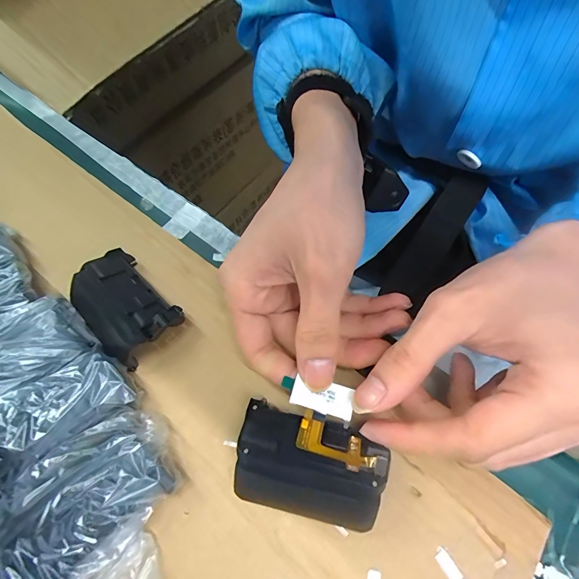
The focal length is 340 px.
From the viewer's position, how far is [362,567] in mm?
160

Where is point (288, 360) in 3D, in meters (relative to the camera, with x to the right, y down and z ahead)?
(0.000, 0.039, 0.186)

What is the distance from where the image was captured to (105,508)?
0.154 metres

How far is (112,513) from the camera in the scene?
0.154 meters

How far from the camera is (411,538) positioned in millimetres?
164

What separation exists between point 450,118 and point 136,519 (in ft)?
1.015

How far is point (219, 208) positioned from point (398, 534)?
2.510 ft

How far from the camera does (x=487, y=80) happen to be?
221 mm

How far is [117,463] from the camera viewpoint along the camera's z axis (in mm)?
162

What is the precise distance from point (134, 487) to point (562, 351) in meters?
0.192

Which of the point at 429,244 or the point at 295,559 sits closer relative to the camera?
the point at 295,559

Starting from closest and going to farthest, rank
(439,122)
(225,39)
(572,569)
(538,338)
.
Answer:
(538,338) → (572,569) → (439,122) → (225,39)

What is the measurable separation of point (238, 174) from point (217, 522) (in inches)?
29.87

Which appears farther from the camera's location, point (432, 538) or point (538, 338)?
point (432, 538)

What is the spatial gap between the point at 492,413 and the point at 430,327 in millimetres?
41

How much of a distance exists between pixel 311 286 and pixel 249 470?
0.092m

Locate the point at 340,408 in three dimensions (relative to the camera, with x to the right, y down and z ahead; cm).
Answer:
(2.6, 6.0, 17.2)

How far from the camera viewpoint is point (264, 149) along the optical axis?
83.6 centimetres

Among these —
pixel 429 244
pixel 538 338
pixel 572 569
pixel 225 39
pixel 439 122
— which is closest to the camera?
pixel 538 338

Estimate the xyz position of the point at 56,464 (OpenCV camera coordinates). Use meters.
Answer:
(-0.114, 0.086, 0.168)

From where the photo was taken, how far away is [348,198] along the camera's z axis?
16.6cm

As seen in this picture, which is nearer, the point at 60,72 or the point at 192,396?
the point at 192,396

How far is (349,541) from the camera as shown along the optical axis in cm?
16.4
